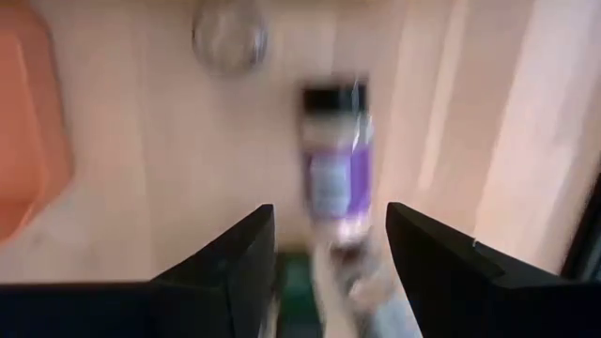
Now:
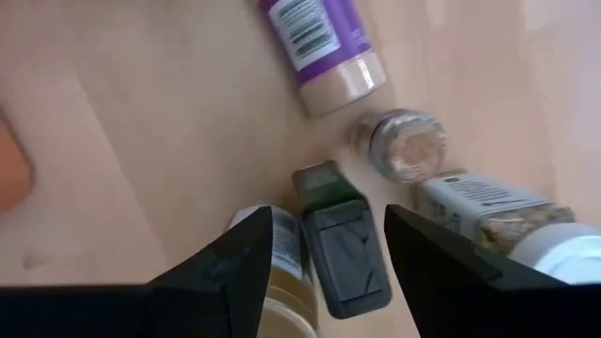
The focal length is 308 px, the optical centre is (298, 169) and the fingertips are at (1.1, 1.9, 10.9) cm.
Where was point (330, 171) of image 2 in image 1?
[304, 278]
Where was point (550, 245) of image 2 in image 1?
out of view
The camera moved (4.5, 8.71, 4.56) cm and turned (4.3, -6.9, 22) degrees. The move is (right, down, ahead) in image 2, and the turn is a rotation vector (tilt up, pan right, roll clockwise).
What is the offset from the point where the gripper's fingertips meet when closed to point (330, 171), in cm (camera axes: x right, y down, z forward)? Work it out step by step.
Same point in image 1: (304, 278)
Lens distortion: small
Corrected for the turn = (304, 278) rotated by (-4.3, 6.9, -22) degrees = (388, 288)
Shift in y = 288 - 171 = 117 px
Pixels from centre = 288 - 169 = 119 px
Depth = (focal length * move down - pixels from centre * move ahead) / shift = (308 * 8.71 - 119 * 4.56) / 117 = (2682.68 - 542.64) / 117 = 2140.04 / 117 = 18.3 cm
Right of the camera = (x - centre x) * depth / focal length = (330 - 298) * 18.3 / 308 = 1.9 cm
Down from the camera = (y - centre y) * depth / focal length = (171 - 169) * 18.3 / 308 = 0.1 cm
Offset = (right, down, depth) - fingertips = (1.9, 0.1, 18.3) - (1.1, 1.9, 10.9) = (0.8, -1.8, 7.4) cm
Would closing now pinch that exact spot? no
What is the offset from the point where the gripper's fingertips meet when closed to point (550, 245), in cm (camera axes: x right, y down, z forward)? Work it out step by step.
Same point in image 1: out of view, so can't triangulate
Estimated depth ≈ 11.6 cm
Right of the camera = (x - centre x) * depth / focal length = (550 - 298) * 11.6 / 308 = 9.5 cm
Down from the camera = (y - centre y) * depth / focal length = (245 - 169) * 11.6 / 308 = 2.9 cm
Offset = (right, down, depth) - fingertips = (9.5, 2.9, 11.6) - (1.1, 1.9, 10.9) = (8.4, 1.0, 0.7) cm
Would closing now pinch that exact spot? no
